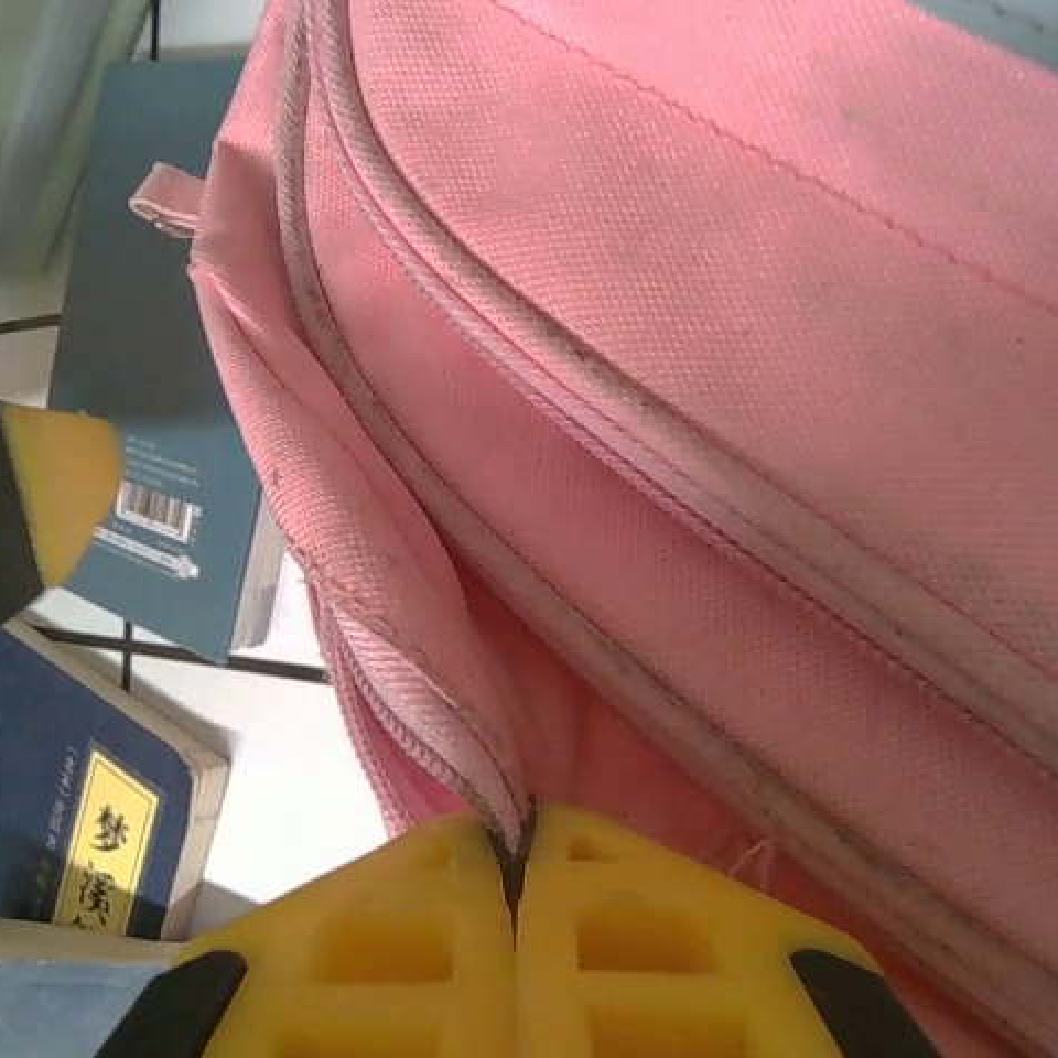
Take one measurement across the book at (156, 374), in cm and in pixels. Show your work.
Actual size ≈ 16.1 cm
Edge pixels: (129, 66), (180, 645)
Size in the image = √((180 - 129)² + (645 - 66)²) = 581 px
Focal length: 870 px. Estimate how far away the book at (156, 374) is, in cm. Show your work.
Distance from the camera = focal length × actual size / size in the image = 870 × 16.1 / 581 = 24.1 cm
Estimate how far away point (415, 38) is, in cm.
12.5
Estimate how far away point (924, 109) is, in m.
0.118
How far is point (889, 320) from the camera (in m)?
0.114
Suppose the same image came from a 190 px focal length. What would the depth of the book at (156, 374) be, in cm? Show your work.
Distance from the camera = focal length × actual size / size in the image = 190 × 16.1 / 581 = 5.3 cm
